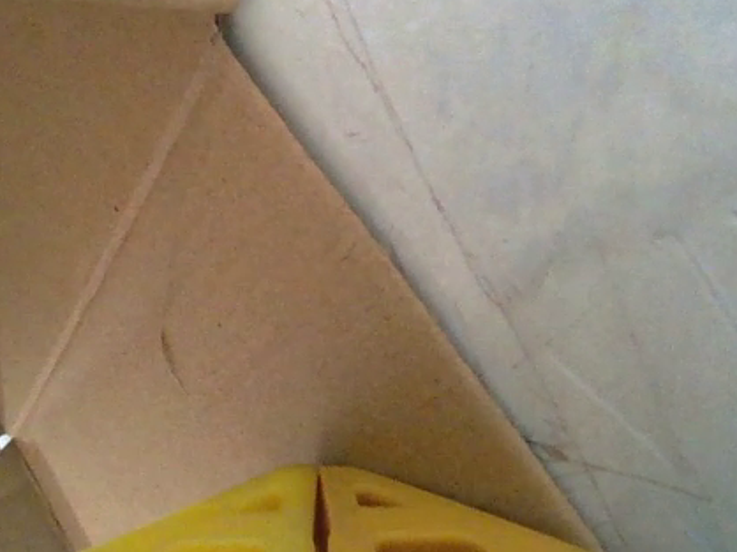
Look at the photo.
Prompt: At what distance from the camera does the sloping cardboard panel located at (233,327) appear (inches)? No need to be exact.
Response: 4

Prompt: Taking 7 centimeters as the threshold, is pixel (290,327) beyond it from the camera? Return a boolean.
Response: true

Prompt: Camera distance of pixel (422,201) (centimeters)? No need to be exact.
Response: 7

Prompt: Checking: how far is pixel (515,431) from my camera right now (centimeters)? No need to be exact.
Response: 7

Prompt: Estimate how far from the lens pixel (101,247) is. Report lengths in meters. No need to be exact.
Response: 0.11

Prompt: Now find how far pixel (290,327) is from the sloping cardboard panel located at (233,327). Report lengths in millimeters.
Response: 11

